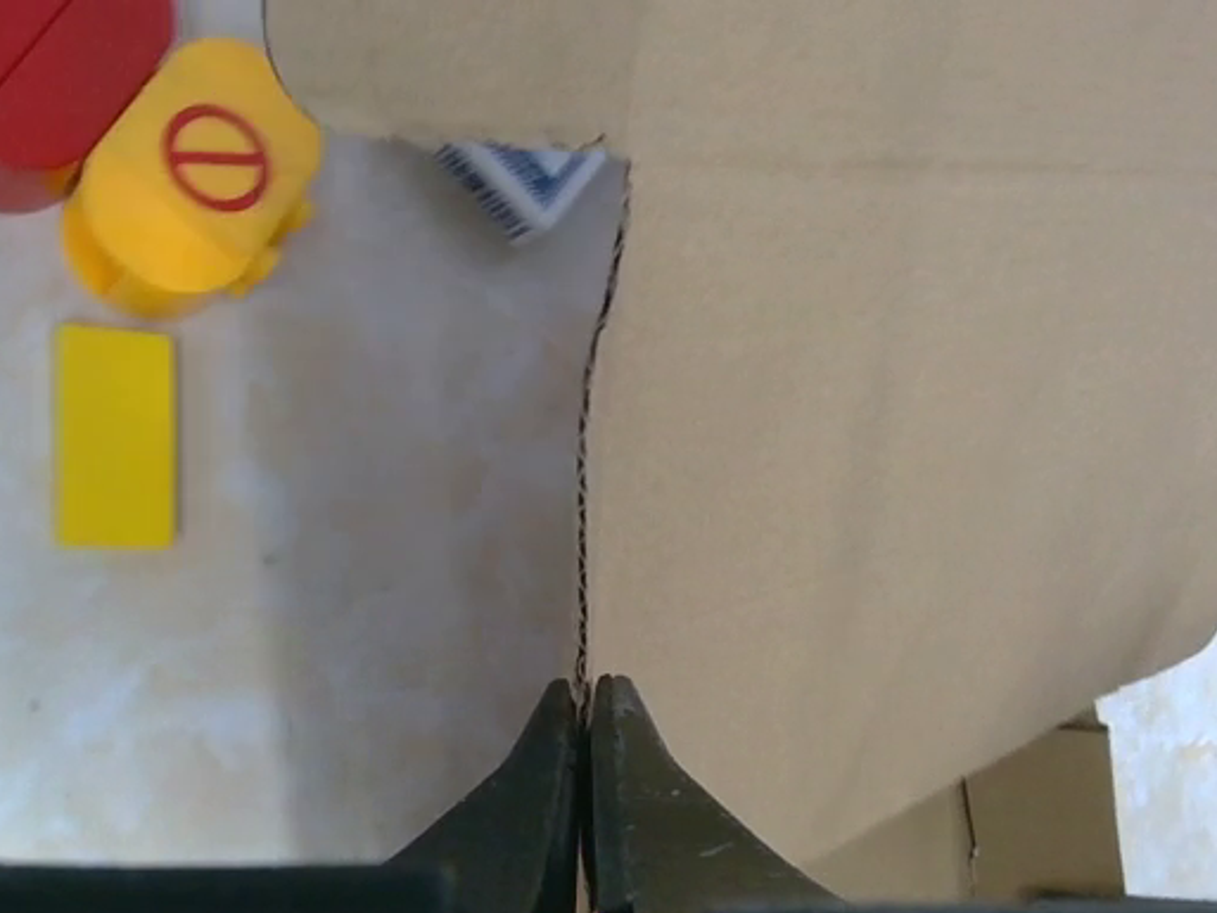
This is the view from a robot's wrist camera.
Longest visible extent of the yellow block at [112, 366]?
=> Approx. 0.049 m.
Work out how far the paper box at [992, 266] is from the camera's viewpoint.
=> Approx. 0.226 m.
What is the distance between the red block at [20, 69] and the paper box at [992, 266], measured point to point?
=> Approx. 0.209 m.
